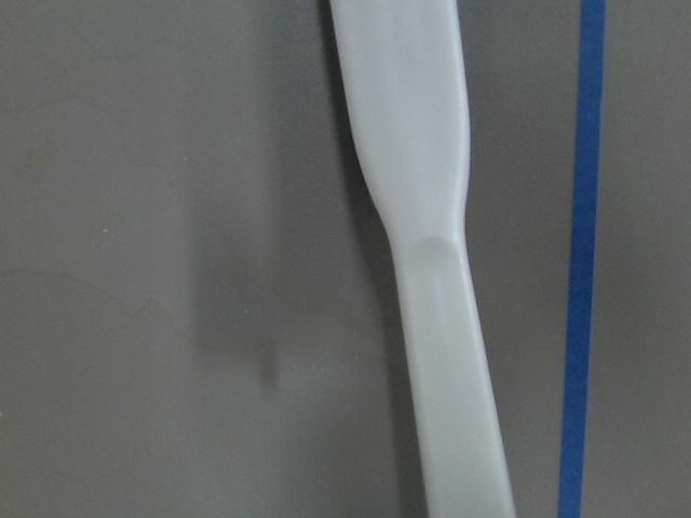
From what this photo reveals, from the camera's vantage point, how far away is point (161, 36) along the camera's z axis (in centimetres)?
21.2

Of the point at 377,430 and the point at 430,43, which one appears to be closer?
the point at 430,43

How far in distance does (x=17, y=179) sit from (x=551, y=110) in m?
0.232

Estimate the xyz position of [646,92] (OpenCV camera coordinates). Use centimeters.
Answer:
(12.4, -6.8, 20.6)

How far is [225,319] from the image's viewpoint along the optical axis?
8.67 inches

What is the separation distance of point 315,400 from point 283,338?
3.1 cm

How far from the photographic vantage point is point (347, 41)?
0.526 ft

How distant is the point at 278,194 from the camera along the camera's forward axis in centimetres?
21.5

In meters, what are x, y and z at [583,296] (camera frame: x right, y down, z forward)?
(0.101, 0.017, 0.213)

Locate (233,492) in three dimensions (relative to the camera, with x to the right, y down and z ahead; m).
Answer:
(-0.051, 0.107, 0.226)

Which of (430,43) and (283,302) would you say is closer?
(430,43)

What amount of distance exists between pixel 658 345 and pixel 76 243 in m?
0.257

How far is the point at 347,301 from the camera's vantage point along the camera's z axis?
217 mm

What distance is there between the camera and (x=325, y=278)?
21.7 cm

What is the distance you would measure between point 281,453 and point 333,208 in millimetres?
112

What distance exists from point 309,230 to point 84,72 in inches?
4.65

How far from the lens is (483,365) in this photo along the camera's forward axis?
6.44 inches

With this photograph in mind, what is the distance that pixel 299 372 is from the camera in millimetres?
221

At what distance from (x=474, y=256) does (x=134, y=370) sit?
0.521 feet

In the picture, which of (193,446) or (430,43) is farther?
(193,446)

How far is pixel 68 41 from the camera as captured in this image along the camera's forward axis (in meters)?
0.214
